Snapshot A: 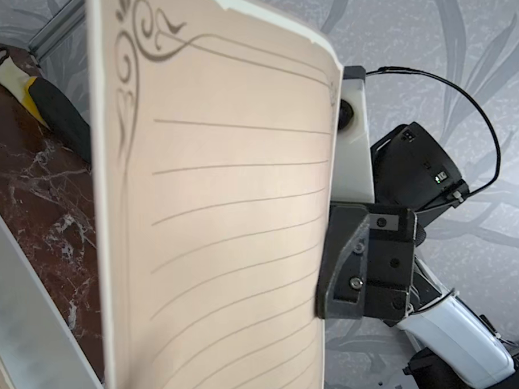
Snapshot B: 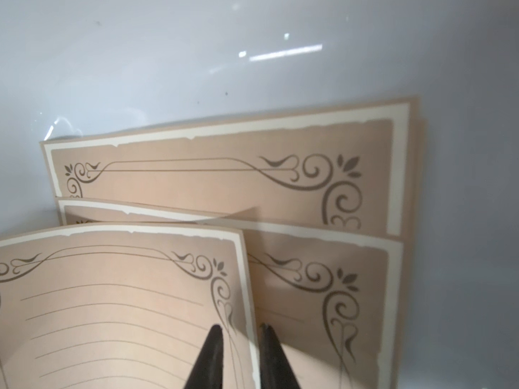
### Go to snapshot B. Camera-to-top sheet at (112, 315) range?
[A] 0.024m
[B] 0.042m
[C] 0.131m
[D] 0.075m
C

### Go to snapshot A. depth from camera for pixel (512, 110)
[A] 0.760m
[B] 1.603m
A

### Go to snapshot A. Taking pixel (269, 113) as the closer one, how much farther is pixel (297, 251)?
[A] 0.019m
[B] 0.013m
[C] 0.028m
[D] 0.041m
D

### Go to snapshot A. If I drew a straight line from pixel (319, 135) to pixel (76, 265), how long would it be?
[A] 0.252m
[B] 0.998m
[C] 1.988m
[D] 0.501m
D

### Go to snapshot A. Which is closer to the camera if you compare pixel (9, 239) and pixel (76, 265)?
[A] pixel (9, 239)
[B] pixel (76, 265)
A

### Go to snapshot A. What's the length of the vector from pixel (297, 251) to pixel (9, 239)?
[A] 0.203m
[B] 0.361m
B

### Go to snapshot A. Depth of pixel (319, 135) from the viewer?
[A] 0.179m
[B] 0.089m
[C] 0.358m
A

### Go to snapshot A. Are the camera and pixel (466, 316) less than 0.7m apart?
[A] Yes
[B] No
A

